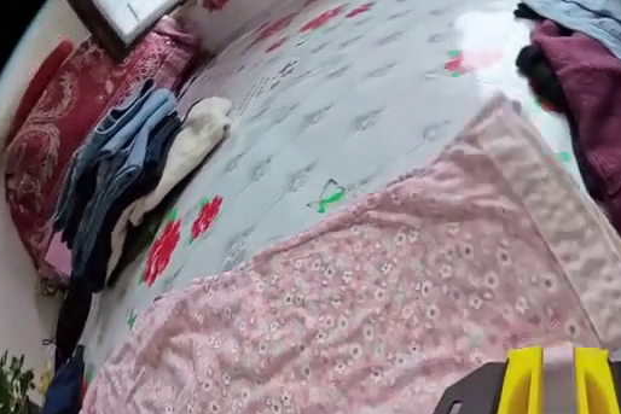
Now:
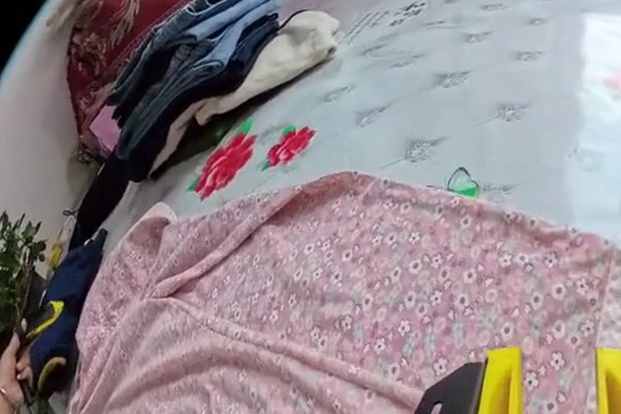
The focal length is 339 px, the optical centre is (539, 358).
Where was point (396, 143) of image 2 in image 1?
[282, 181]
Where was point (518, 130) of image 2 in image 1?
[374, 133]
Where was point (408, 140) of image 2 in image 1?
[289, 175]
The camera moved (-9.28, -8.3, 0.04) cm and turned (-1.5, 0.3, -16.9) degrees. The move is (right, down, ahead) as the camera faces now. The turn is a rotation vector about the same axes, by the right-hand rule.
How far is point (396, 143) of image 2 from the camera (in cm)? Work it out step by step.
Match in image 1: (282, 181)
Lens distortion: too large to triangulate
Estimated depth ≈ 33.0 cm
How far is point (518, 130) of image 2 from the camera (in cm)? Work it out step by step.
Match in image 1: (374, 133)
Lens distortion: too large to triangulate
Estimated depth ≈ 32.9 cm
